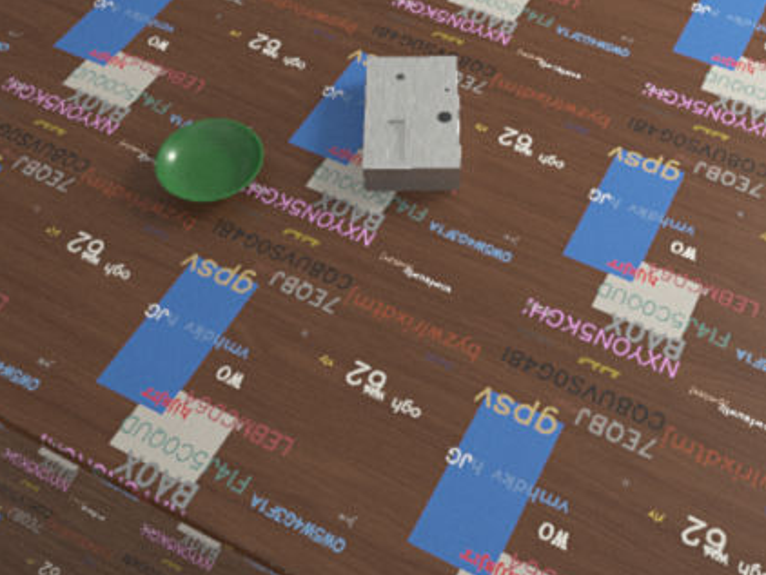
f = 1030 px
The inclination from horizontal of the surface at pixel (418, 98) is 0 degrees.
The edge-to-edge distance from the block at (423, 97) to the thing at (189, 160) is 10.0 centimetres.
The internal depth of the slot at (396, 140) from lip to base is 0.3 centimetres.
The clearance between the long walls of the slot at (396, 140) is 1.6 centimetres.
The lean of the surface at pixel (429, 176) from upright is 1 degree.
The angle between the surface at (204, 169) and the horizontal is 0 degrees.
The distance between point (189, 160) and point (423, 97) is 24.6 centimetres.
